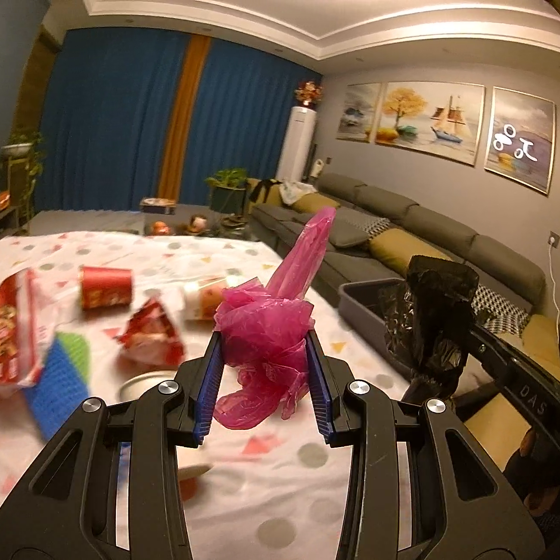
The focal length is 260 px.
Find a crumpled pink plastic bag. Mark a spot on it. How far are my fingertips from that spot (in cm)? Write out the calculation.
Where the fingertips would meet: at (264, 342), depth ~ 13.1 cm
Crumpled pink plastic bag: at (268, 336), depth ~ 10.4 cm
Forward = object depth - fingertip depth = 10.4 - 13.1 = -2.7 cm
Right of the fingertips ~ 0.2 cm
Down from the fingertips ~ -1.0 cm
Straight-line distance = sqrt(forward**2 + right**2 + down**2) = sqrt((-2.7)**2 + 0.2**2 + (-1.0)**2) = 2.9 cm
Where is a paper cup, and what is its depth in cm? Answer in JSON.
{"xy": [205, 297], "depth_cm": 34.8}
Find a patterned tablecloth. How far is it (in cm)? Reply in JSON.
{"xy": [268, 496], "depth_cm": 16.4}
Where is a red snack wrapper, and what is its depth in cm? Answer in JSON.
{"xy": [151, 340], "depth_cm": 24.0}
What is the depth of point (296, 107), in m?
2.931
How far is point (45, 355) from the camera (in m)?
0.182
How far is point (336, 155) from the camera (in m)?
2.957
